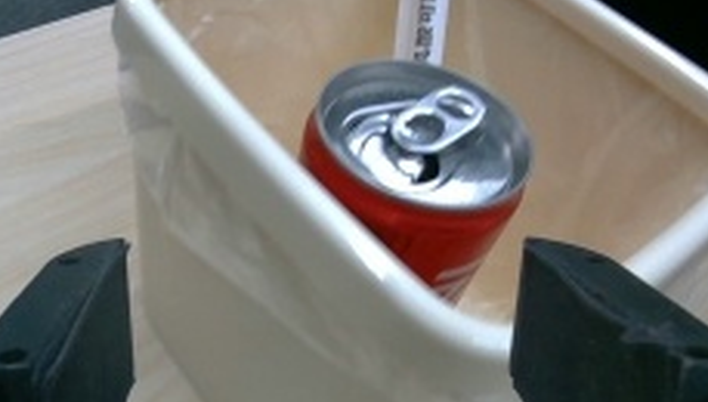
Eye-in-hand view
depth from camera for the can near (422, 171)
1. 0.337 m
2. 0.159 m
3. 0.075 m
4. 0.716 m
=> 2.
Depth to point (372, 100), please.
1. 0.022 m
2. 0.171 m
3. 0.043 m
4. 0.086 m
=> 2.
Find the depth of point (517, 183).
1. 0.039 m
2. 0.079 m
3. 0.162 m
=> 3.
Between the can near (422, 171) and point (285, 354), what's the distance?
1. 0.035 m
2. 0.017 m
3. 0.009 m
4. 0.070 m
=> 4.
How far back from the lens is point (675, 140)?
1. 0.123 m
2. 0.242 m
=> 2.
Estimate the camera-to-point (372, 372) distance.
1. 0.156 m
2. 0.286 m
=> 1.
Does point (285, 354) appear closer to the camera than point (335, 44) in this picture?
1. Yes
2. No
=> 1.
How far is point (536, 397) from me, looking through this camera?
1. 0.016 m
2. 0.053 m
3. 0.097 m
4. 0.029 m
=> 3.
